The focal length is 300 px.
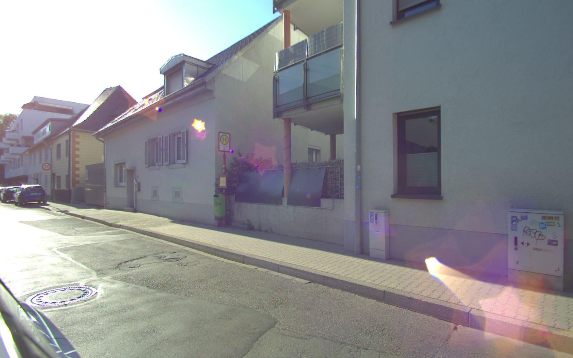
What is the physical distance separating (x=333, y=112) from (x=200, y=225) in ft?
18.4

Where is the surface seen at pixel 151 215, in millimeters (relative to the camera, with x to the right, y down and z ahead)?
(-5669, 1594, 12956)

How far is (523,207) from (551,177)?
586 millimetres

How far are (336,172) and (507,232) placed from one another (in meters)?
3.52

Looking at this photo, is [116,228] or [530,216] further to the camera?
[116,228]

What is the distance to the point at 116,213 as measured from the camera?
47.3 feet

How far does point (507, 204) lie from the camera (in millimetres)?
4495

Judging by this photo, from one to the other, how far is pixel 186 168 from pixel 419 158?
8.48m

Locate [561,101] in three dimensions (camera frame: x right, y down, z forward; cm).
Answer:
(385, -102, 410)

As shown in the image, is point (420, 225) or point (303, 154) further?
point (303, 154)

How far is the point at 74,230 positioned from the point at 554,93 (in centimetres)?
1235

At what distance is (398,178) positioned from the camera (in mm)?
5717

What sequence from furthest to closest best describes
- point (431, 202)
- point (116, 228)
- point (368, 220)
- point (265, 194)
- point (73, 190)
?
point (73, 190) > point (116, 228) > point (265, 194) > point (368, 220) > point (431, 202)

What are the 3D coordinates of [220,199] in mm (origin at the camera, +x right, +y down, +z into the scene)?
(-1922, 668, 9392)

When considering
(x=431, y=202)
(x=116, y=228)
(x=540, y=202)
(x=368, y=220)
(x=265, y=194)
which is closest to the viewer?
(x=540, y=202)

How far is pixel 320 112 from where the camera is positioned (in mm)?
7821

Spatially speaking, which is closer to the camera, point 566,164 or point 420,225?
point 566,164

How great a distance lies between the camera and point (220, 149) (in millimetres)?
10295

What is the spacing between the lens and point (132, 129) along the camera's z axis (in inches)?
609

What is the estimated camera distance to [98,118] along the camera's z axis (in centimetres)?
2854

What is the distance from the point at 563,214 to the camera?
3858 mm

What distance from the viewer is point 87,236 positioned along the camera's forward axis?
8616mm

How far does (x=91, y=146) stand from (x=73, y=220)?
16.1 m
